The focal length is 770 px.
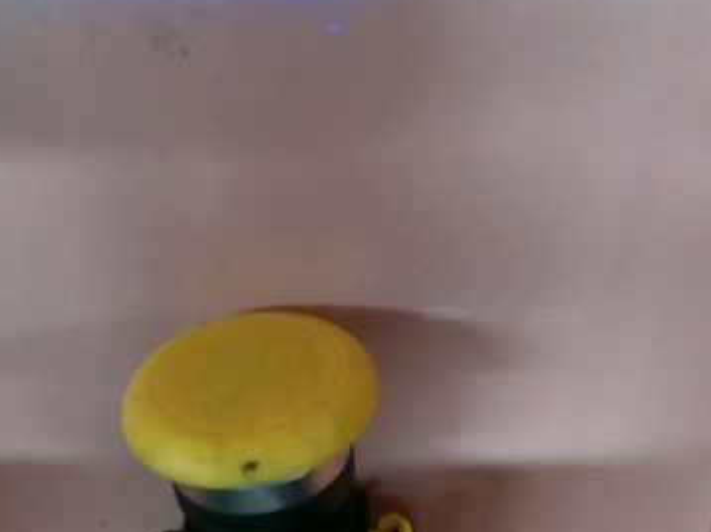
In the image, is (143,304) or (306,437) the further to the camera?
(143,304)

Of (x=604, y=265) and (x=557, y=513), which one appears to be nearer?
(x=604, y=265)

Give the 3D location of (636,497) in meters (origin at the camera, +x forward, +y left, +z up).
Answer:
(0.152, -0.056, -0.046)

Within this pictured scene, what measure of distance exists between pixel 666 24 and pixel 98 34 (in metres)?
0.09

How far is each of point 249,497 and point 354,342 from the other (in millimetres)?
30

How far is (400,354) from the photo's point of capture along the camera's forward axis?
0.466 ft

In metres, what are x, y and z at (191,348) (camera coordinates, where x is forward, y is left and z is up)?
(0.126, 0.027, -0.014)

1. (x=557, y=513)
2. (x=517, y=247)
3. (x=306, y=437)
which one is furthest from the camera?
(x=557, y=513)

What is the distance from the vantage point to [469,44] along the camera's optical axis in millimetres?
119

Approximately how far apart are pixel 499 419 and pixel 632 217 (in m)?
0.04

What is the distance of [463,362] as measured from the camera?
0.465 ft

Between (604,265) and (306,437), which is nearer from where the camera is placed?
(306,437)

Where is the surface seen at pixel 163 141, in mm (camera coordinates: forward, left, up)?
(127, 32, 20)

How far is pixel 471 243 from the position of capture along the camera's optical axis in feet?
0.43

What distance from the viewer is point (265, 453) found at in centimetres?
10.8

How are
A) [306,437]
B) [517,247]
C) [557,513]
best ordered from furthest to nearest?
1. [557,513]
2. [517,247]
3. [306,437]

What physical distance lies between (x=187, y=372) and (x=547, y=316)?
0.06m

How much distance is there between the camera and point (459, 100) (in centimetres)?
12.2

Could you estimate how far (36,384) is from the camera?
148mm

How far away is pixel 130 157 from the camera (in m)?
0.13

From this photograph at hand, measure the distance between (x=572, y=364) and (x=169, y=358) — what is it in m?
0.07

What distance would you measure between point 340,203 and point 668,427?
7.5cm

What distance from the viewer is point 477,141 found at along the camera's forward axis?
125 mm
